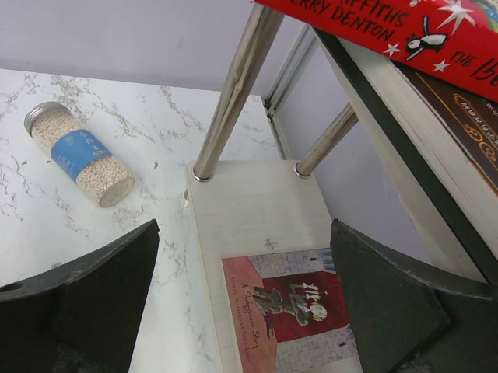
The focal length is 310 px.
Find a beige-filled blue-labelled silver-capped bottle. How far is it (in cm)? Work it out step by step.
Position in the image: (61, 134)
Edge pixels: (34, 108), (123, 197)
Size in pixels = √((123 - 34)² + (197 - 108)²) = 126 px
Physical size ≈ 15.8 cm
Distance = focal length · physical size / size in pixels = 310 · 15.8 / 126 = 38.9 cm
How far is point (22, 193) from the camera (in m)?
0.38
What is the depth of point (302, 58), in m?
0.57
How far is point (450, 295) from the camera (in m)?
0.06
